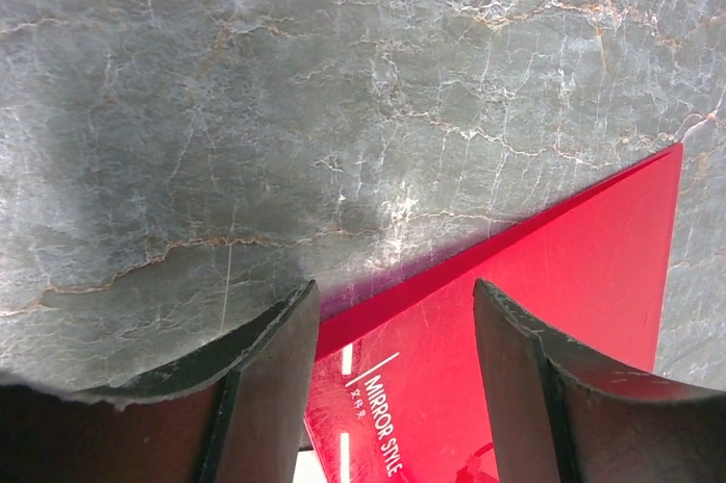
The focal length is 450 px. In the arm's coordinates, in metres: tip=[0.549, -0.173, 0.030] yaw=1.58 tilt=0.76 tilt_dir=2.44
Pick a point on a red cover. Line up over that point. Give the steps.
Red cover: pixel (576, 284)
Where the gripper would land: (370, 273)
Offset right in the image ≈ 0.119 m
Offset up in the image ≈ -0.034 m
Image right, in the arm's axes = (cos(yaw), sin(yaw)) = (cos(1.58), sin(1.58)) = (-0.009, 1.000)
Image up, in the arm's axes = (-sin(yaw), cos(yaw)) = (-1.000, -0.009)
Move = offset right · image right + offset up · image up = 0.119 · (-0.009, 1.000) + (-0.034) · (-1.000, -0.009) = (0.033, 0.119) m
Target = tip + move = (0.549, -0.173) + (0.033, 0.119) = (0.582, -0.054) m
Distance to move = √(0.033² + 0.119²) = 0.123 m
Lined up before moving (within 0.02 m)? 0.123 ≥ 0.02, so no
